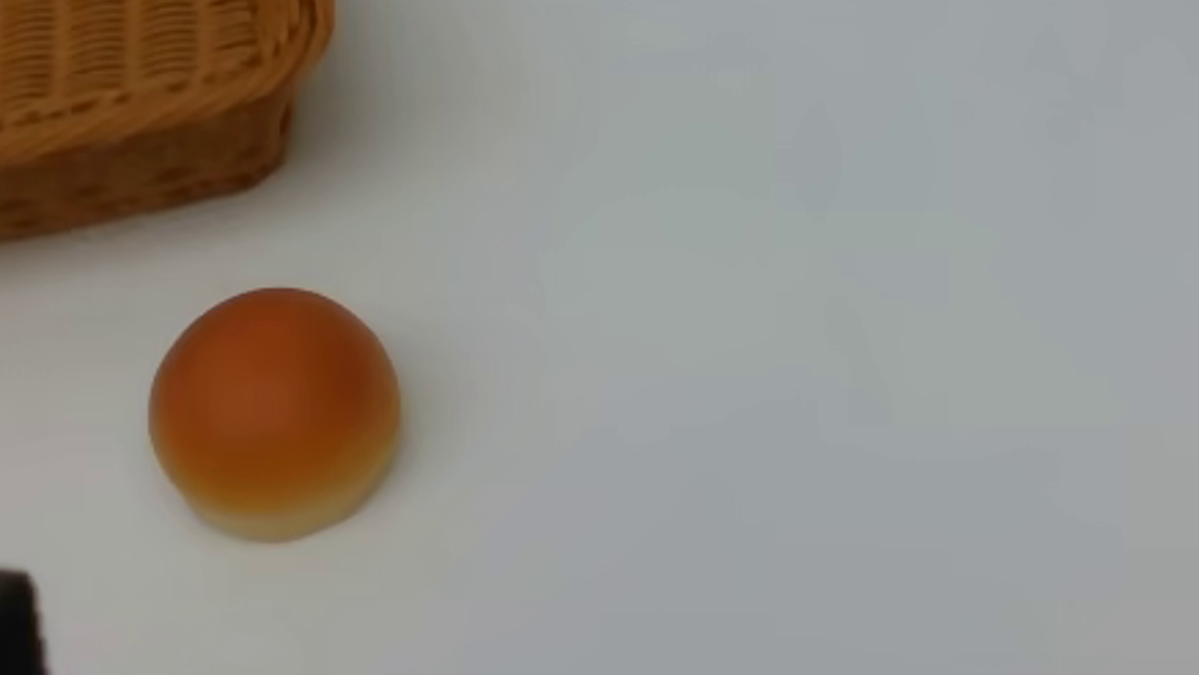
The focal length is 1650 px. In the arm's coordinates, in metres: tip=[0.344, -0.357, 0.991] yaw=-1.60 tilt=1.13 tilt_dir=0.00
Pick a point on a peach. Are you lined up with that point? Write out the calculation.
Peach: pixel (275, 410)
Where the gripper would land if lowered vertically: below the image
Offset right in the image ≈ -0.102 m
Offset up in the image ≈ 0.199 m
Image right, in the arm's axes = (cos(yaw), sin(yaw)) = (cos(-1.60), sin(-1.60)) = (-0.029, -1.000)
Image up, in the arm's axes = (-sin(yaw), cos(yaw)) = (1.000, -0.029)
Move = offset right × image right + offset up × image up = -0.102 × (-0.029, -1.000) + 0.199 × (1.000, -0.029) = (0.202, 0.096) m
Target = tip + move = (0.344, -0.357) + (0.202, 0.096) = (0.546, -0.261) m
Length of the move = √(0.202² + 0.096²) = 0.224 m
Lined up (within 0.02 m)? 0.224 ≥ 0.02, so no
